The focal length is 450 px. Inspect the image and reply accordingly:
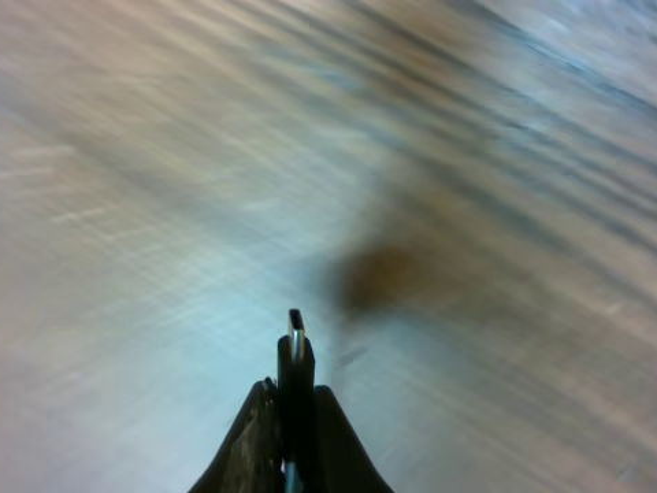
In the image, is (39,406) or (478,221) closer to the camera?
(478,221)

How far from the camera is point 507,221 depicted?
0.099 metres

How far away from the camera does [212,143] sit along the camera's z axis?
0.105 metres

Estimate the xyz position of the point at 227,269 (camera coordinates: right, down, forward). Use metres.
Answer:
(-0.026, 0.006, 0.114)

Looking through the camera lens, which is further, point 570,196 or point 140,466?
point 140,466

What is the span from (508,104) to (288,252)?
2.30 inches

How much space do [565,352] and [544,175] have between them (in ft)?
0.138

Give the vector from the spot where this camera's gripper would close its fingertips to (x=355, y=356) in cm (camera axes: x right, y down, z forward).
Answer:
(1.2, -0.6, 2.1)

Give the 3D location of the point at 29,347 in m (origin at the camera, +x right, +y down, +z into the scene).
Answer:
(-0.095, 0.032, 0.135)

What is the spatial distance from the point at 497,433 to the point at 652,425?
34 mm

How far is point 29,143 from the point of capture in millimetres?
113

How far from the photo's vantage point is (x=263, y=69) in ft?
0.320

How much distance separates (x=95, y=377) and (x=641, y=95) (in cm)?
15.7

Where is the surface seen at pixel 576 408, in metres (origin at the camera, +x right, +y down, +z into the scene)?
(0.059, 0.039, 0.109)

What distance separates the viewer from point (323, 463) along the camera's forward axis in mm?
62

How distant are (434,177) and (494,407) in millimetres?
60

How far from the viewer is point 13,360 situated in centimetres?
13.8

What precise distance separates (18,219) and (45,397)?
2.39 inches

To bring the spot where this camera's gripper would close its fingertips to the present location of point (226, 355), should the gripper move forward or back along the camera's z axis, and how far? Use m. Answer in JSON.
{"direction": "forward", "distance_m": 0.028}

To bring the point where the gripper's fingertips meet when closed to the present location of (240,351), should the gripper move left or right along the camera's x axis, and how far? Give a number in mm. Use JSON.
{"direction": "left", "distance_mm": 19}

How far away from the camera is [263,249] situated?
11.1cm

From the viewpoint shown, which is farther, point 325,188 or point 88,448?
point 88,448

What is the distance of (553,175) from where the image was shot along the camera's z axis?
0.310 ft

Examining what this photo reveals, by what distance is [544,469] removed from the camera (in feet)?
0.381

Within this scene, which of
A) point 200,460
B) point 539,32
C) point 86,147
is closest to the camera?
point 539,32

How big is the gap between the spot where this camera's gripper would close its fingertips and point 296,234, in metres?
0.039

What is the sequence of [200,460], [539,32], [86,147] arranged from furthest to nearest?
[200,460]
[86,147]
[539,32]
